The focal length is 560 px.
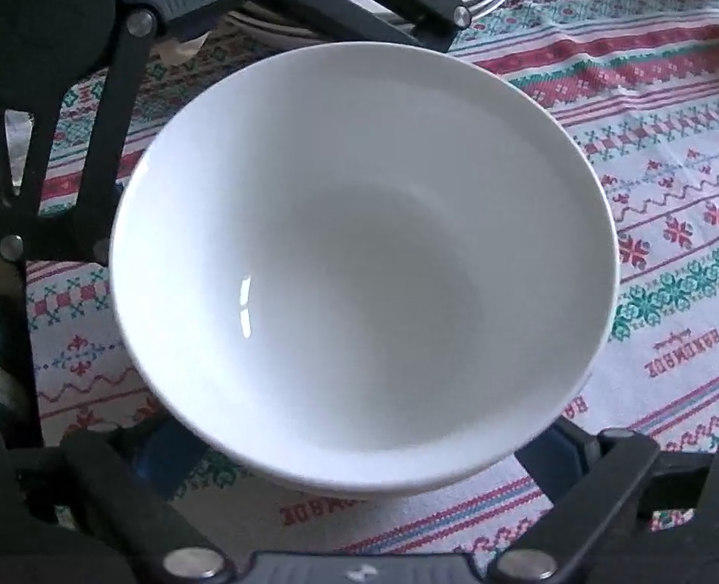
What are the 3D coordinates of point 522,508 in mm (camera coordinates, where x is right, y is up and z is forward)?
(54, -72, 173)

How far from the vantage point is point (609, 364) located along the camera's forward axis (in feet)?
0.646

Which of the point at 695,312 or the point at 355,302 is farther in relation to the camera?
the point at 695,312

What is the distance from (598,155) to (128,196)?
21.7 cm

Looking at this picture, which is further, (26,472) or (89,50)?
(89,50)

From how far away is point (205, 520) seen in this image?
0.173 m

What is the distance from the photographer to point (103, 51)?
0.424 feet

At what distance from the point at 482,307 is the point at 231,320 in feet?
0.206

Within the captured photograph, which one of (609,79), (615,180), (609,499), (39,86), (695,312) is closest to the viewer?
(609,499)

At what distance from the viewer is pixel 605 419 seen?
0.614 feet

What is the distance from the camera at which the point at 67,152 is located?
25.7 centimetres

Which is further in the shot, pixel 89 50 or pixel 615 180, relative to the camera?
pixel 615 180

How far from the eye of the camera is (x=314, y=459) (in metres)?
0.099

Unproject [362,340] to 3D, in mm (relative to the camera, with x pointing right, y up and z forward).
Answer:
(1, -12, 143)

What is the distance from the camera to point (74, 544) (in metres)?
0.056

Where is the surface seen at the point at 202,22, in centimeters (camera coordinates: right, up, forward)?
(-4.4, 7.5, 14.2)

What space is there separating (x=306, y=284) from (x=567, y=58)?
22.7 cm

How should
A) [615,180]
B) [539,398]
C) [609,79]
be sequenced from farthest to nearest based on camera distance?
1. [609,79]
2. [615,180]
3. [539,398]

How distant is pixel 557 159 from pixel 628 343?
108mm

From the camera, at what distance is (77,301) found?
0.213m

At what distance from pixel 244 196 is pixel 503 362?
75 mm

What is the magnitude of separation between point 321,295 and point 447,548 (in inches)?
3.65

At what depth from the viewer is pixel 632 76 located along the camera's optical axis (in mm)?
276
